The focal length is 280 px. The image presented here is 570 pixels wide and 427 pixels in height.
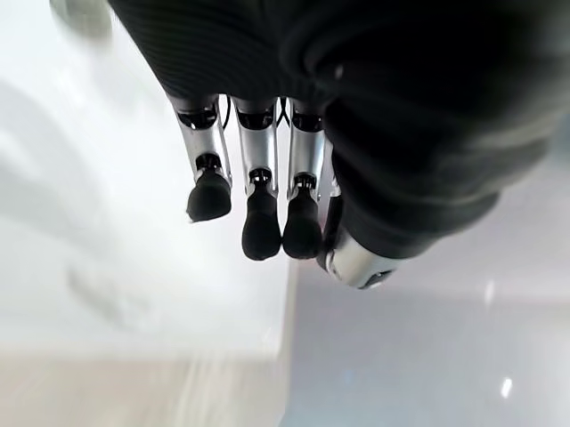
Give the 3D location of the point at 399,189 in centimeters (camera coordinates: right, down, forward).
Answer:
(2.4, -0.9, 6.1)

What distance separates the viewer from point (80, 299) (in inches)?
7.06

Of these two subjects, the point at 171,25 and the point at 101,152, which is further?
the point at 101,152

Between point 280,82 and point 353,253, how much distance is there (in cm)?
5.9

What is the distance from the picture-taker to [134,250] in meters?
0.204

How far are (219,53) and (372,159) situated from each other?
4.4 cm

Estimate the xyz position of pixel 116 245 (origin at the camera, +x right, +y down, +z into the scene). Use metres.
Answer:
(-0.121, 0.009, 0.193)

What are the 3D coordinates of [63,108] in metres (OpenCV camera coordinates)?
(-0.125, -0.068, 0.154)

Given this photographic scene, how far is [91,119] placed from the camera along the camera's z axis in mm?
167

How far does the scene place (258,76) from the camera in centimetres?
7.0

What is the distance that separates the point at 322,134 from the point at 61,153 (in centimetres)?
14.7

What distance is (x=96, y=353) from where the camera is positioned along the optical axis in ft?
0.620

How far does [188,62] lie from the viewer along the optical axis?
71 mm

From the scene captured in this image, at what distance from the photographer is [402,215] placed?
6.9cm

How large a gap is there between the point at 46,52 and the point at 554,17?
20.0 cm

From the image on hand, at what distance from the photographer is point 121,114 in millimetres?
180

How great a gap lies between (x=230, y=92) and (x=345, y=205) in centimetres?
4.7

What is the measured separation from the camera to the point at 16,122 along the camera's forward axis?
0.138 metres

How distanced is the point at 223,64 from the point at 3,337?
188 millimetres

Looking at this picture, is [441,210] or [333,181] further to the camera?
[333,181]

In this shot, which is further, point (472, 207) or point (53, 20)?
point (53, 20)
